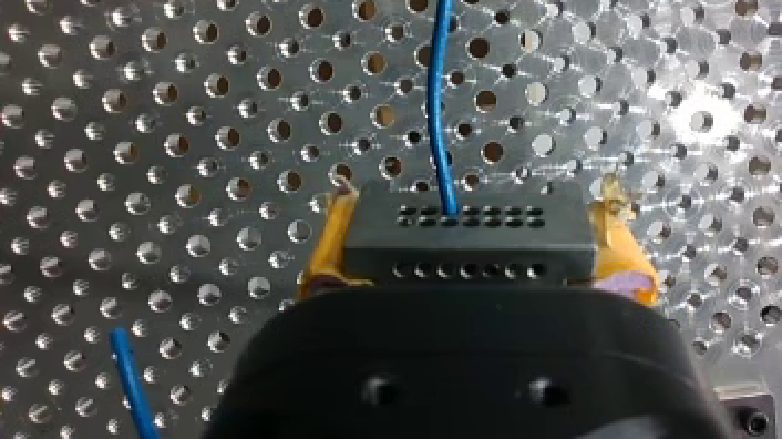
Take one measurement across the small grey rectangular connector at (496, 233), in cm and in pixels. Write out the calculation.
Actual size ≈ 4.2 cm
Opposite edges: (348, 233), (592, 233)
Apparent size = 592 - 348 = 244 px
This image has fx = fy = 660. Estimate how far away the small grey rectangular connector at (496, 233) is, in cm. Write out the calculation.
Distance from the camera = focal length × actual size / apparent size = 660 × 4.2 / 244 = 11.4 cm
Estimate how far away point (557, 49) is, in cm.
24.8
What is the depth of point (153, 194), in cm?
25.9
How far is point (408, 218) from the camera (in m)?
0.118
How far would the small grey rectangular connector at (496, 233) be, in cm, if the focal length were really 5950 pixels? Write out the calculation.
Distance from the camera = focal length × actual size / apparent size = 5950 × 4.2 / 244 = 102.4 cm
